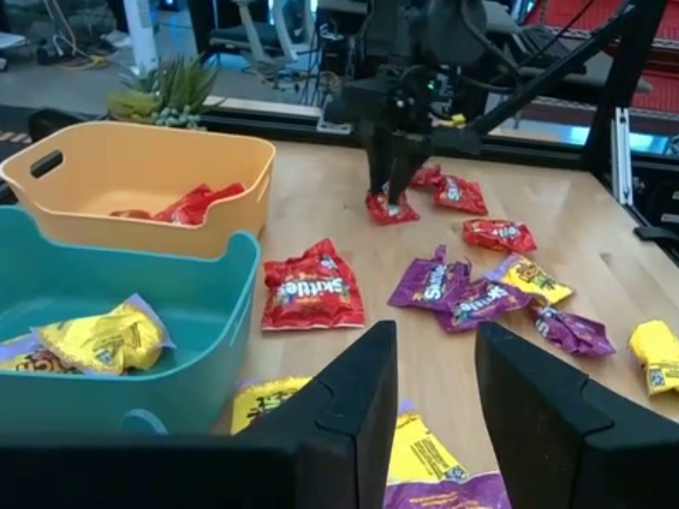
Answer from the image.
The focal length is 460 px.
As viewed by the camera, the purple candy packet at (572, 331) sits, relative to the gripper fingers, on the right.
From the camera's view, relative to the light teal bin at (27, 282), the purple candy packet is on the right.
